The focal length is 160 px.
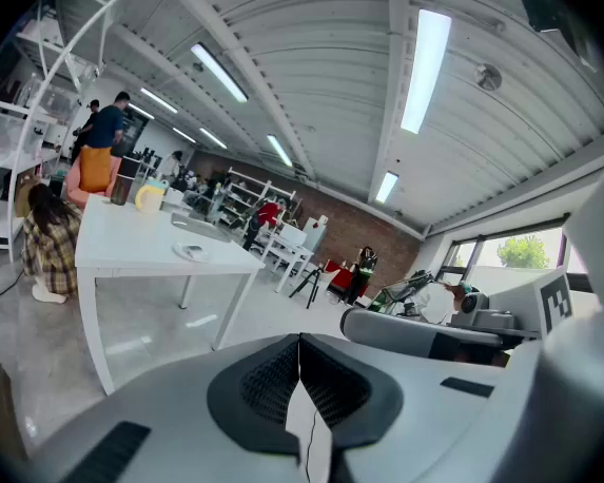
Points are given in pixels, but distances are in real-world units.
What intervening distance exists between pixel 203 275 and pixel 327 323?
1.82m

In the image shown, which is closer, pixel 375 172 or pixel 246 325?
pixel 246 325

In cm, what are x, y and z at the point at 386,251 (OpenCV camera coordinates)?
(237.5, 25.6, 421.5)

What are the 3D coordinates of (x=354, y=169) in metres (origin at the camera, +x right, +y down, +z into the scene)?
(1.188, -1.649, 3.417)

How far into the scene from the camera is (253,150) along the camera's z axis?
4.73m

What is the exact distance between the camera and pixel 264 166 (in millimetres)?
5342

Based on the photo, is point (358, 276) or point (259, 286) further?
point (358, 276)

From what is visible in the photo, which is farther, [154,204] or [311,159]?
[311,159]

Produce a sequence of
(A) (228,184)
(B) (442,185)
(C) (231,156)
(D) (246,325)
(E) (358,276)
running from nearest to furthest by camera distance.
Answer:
1. (D) (246,325)
2. (B) (442,185)
3. (E) (358,276)
4. (A) (228,184)
5. (C) (231,156)

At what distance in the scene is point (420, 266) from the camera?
344.7cm

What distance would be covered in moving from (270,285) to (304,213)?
2.87 meters

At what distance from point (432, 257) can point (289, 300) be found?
10.581 ft

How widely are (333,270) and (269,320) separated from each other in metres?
2.65

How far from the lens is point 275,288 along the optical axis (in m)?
2.53

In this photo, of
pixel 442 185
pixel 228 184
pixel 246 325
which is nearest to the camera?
pixel 246 325

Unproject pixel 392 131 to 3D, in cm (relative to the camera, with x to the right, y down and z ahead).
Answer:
(125.0, -155.1, 185.0)

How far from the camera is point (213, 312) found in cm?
123.5

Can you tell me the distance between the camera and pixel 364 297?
154.18 inches

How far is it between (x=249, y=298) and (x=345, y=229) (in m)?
3.52

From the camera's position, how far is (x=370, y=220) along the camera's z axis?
444.5 cm

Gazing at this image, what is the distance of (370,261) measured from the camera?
351.9 cm

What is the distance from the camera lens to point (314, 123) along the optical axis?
2.57 metres

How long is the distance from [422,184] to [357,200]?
1923 mm
